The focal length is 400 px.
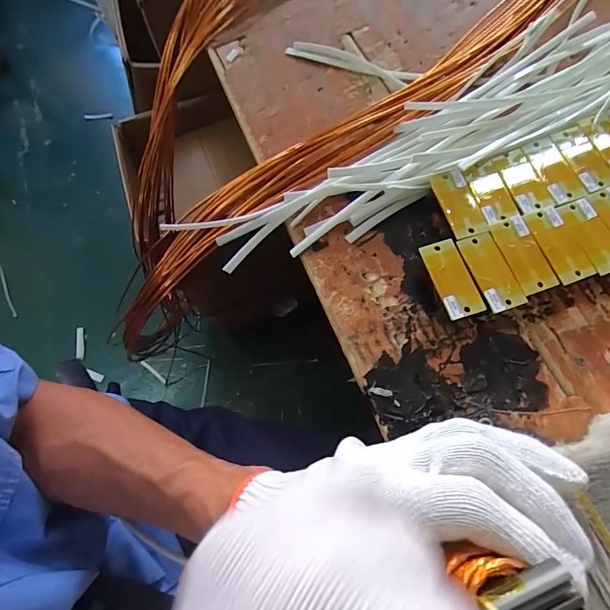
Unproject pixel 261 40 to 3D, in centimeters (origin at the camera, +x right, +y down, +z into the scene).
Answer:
(-5.4, -33.2, 50.9)

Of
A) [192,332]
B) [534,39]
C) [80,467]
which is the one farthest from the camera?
[192,332]

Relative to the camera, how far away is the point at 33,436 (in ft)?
0.97

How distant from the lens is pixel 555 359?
352mm

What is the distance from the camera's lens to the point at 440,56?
1.507 ft

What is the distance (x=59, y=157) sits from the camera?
56.91 inches

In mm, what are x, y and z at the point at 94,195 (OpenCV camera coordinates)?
(-742, -386, 1427)

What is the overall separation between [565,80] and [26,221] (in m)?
1.77

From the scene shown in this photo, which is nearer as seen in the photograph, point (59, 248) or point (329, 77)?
point (329, 77)

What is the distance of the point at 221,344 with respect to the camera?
1.16m

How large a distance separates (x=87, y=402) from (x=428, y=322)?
291mm

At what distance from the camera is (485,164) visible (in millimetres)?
383

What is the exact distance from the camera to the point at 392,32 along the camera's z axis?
0.48 meters

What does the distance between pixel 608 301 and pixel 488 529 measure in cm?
30.1

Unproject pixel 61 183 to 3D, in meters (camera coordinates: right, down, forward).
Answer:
(-0.880, -0.440, 1.463)

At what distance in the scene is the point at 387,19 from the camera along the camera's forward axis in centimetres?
48.8

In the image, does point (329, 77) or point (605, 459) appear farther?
point (329, 77)

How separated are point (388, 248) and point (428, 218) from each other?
50 mm

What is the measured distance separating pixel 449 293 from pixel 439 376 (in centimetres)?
7.3

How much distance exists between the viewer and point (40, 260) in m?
1.61

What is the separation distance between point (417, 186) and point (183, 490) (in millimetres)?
325

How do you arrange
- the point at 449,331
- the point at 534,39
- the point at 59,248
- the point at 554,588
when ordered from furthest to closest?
the point at 59,248
the point at 534,39
the point at 449,331
the point at 554,588

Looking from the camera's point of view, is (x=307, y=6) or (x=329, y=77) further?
(x=307, y=6)
